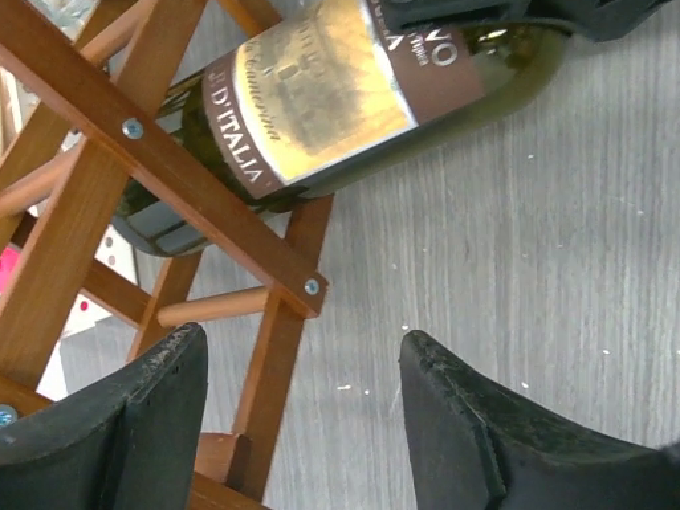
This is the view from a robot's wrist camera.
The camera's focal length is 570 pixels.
> Tell me the distance between the camera and point 603,179. Tell me briefly.
10.2 in.
> Compared to point 656,272, how much farther from the lens is point 473,260? Tell me briefly.
My estimate is 1.9 in.
> Work out how far point 215,219 is from the camera's viewpoint. Tell me briefly.
Roughly 8.6 in.
> what depth is point 139,469 at
Tell me briefly.
The depth is 3.5 in.
> Is point 141,395 in front of point 363,318, as seen from the camera?
yes
